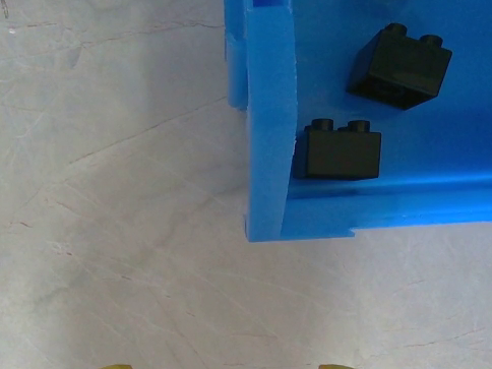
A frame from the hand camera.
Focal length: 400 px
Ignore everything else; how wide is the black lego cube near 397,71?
It measures about 3.9 cm.
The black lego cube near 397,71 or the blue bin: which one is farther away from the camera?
The blue bin.
